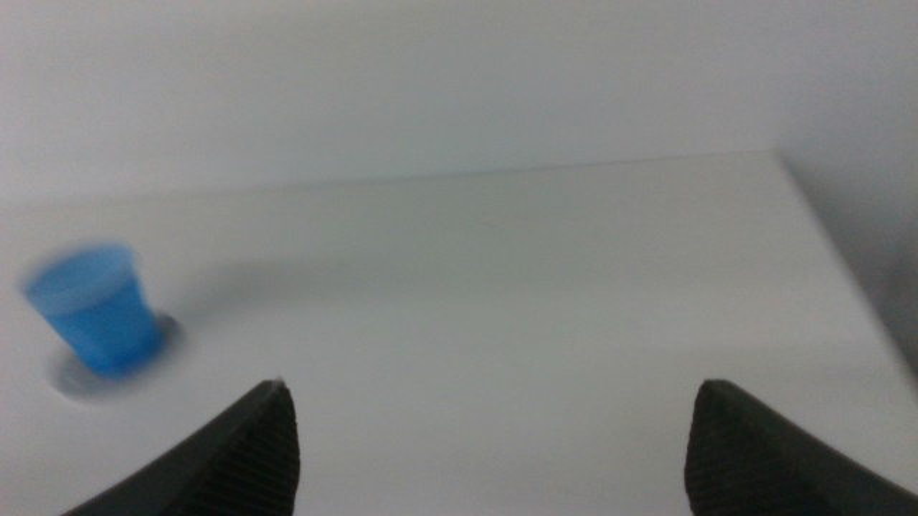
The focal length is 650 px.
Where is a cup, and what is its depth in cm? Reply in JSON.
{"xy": [68, 281], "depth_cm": 43.5}
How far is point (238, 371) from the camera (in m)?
0.443
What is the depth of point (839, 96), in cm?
56.3
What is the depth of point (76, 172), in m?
0.677
